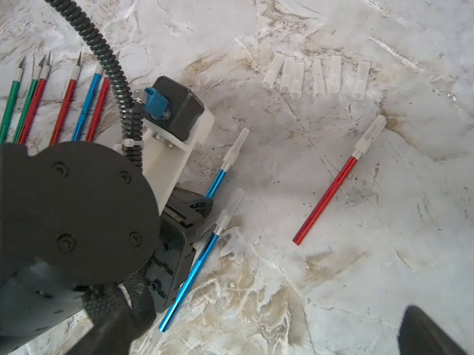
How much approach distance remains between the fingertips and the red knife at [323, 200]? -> about 18.2 cm
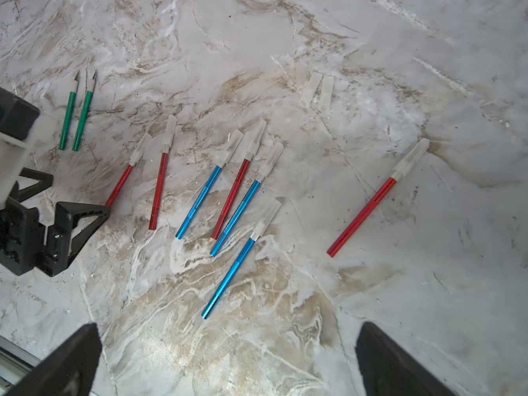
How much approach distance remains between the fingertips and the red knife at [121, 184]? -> about 25.9 cm
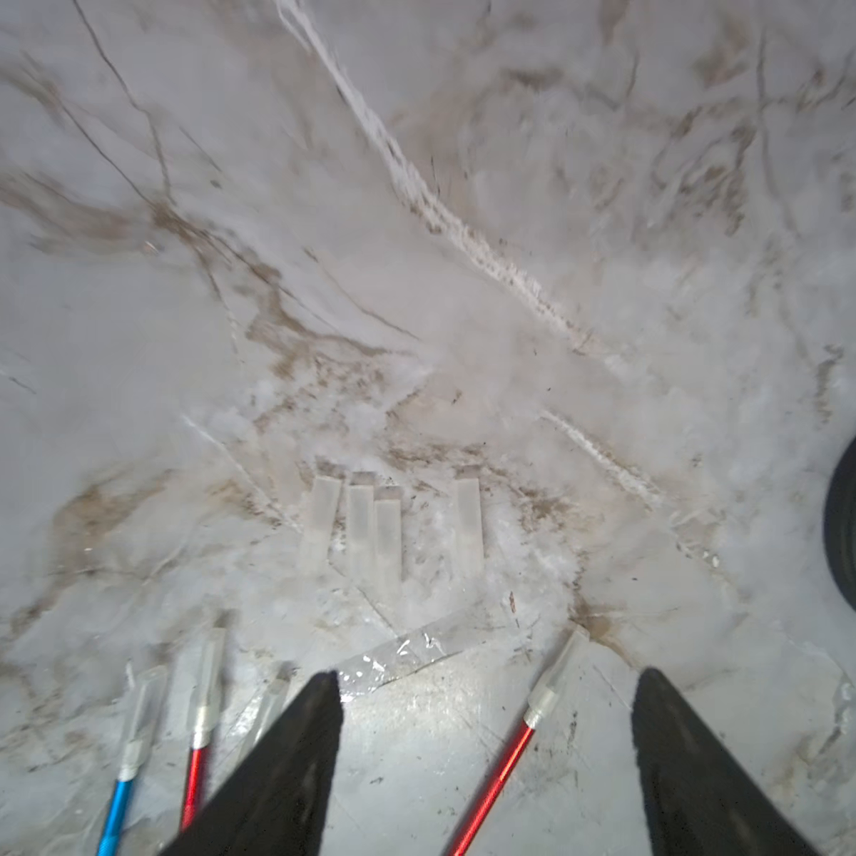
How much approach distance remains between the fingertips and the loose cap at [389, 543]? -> about 11.0 cm
